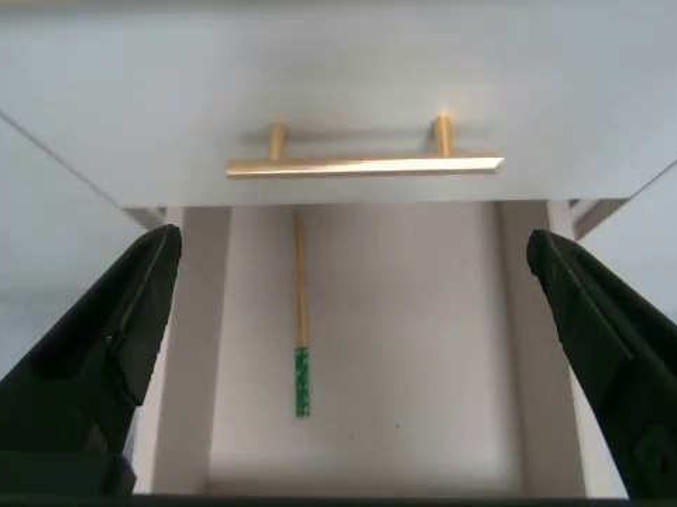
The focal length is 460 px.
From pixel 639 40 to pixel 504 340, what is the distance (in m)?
0.355

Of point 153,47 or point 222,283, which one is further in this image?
point 222,283

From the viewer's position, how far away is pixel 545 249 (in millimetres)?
118

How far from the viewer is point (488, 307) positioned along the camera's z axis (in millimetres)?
518

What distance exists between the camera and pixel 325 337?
0.516 m

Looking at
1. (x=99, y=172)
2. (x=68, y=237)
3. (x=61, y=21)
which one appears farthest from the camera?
(x=68, y=237)

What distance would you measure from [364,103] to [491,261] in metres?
0.335

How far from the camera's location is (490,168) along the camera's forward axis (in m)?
0.269

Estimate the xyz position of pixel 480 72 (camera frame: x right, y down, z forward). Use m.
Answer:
(0.071, -0.091, 0.232)

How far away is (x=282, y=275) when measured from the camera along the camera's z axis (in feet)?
1.766

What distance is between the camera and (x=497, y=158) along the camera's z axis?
0.272 meters

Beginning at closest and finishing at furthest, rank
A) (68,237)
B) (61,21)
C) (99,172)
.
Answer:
(61,21) → (99,172) → (68,237)

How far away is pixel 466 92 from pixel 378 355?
1.080ft

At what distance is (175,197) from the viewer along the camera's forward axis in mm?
362

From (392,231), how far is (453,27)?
14.11 inches

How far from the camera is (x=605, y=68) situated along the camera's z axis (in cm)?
23.0

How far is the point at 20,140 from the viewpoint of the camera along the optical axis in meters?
0.285

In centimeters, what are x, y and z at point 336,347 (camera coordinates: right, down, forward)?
(-0.3, 10.4, 51.3)

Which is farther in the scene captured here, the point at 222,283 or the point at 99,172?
the point at 222,283

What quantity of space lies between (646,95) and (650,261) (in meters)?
0.364

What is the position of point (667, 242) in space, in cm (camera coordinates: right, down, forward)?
(34.3, -1.1, 48.6)

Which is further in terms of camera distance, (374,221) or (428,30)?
(374,221)

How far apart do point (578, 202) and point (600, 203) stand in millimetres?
17
